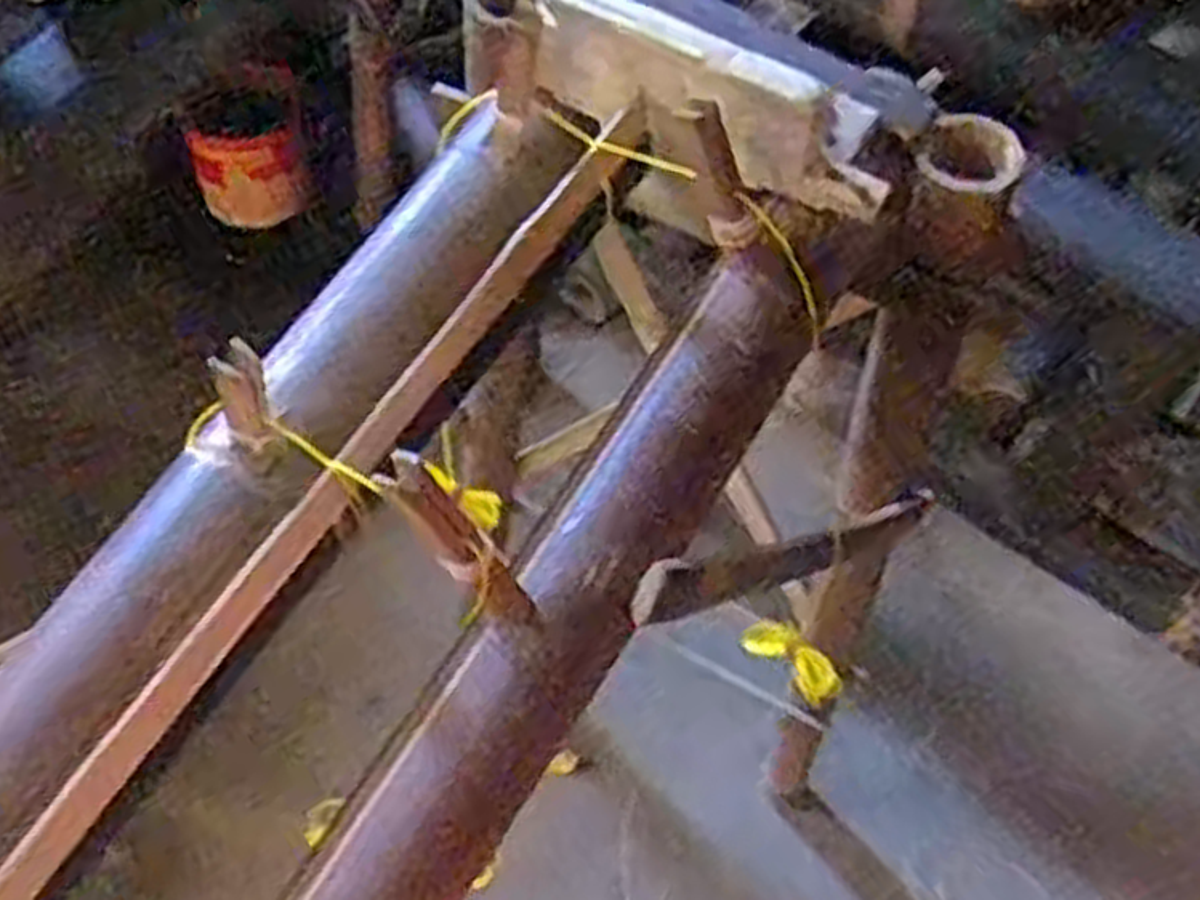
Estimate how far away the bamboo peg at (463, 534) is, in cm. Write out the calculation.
Edge pixels: (392, 453), (530, 623)
Real span ~ 7.1 cm
Span in pixels = sqrt((530 - 392)**2 + (623 - 453)**2) = 219 px
Focal length ~ 1260 px
Distance from the camera = focal length * real span / span in pixels = 1260 * 7.1 / 219 = 40.8 cm
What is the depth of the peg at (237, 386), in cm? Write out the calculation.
Edge pixels: (227, 342), (263, 449)
Real span ~ 3.8 cm
Span in pixels = sqrt((263 - 227)**2 + (449 - 342)**2) = 113 px
Distance from the camera = focal length * real span / span in pixels = 1260 * 3.8 / 113 = 42.4 cm
